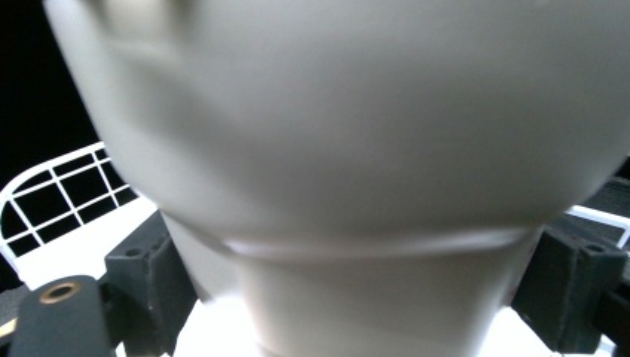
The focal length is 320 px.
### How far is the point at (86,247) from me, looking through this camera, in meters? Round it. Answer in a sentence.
The distance from the camera to the point at (86,247) is 0.21 m.

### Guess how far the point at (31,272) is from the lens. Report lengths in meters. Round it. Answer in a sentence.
Seen from the camera, the point at (31,272) lies at a depth of 0.19 m.

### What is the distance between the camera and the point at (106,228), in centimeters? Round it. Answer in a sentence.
The distance from the camera to the point at (106,228) is 23 cm.

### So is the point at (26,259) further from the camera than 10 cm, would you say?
Yes.

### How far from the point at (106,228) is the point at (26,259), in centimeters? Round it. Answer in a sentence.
Going straight from the point at (26,259) to the point at (106,228) covers 5 cm.

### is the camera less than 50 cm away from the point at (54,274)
Yes.

